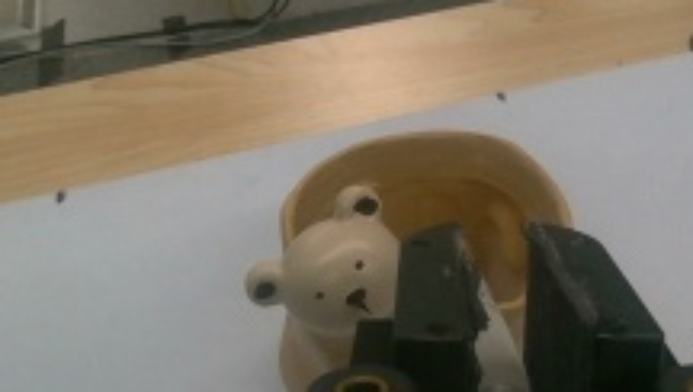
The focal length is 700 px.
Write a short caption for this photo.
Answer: Robot gripper at a bear-shaped cup
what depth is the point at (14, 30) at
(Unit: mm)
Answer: 1611 mm.
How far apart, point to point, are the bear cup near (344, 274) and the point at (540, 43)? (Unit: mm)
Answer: 286 mm.
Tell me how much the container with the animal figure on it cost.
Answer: Can't tell from the photo.
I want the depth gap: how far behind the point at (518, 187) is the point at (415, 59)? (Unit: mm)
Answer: 187 mm.
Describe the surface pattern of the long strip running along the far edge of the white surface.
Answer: It has a light brown wood-grain pattern.
